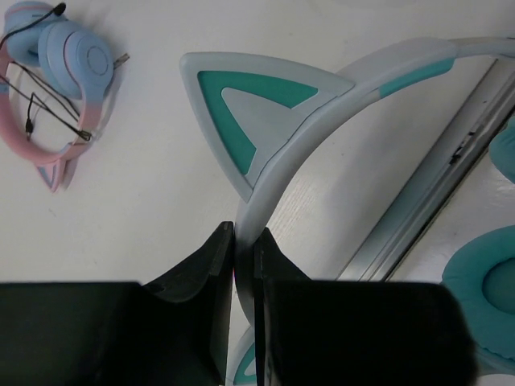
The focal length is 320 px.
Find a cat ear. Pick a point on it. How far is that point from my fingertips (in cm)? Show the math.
Where the fingertips would meet: at (244, 231), depth ≈ 14.9 cm
Cat ear: at (251, 100), depth ≈ 10.0 cm
Ahead = object depth - fingertip depth = 10.0 - 14.9 = -4.9 cm
Right of the fingertips ≈ 0.4 cm
Down from the fingertips ≈ -4.7 cm
Total distance = sqrt(ahead^2 + right^2 + down^2) = sqrt((-4.9)^2 + 0.4^2 + (-4.7)^2) = 6.8 cm
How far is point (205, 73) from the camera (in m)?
0.10
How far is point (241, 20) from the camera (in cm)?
37.2
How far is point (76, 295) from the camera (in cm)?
3.4
